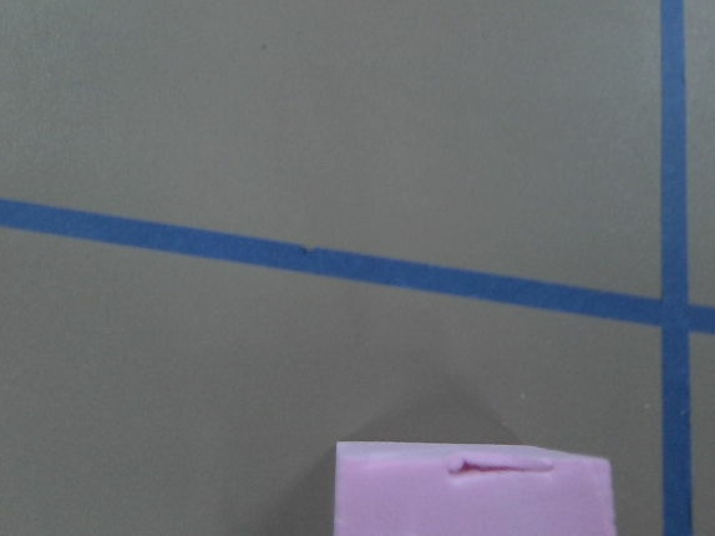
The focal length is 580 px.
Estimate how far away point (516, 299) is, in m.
0.20
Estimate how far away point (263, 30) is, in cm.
22.7
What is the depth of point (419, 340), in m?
0.20
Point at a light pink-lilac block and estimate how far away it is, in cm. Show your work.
Position in the image: (467, 492)
Edges: (335, 488), (612, 488)
Apparent size = 612 - 335 = 277 px
True size ≈ 6.2 cm
Distance = focal length * true size / apparent size = 580 * 6.2 / 277 = 13.0 cm
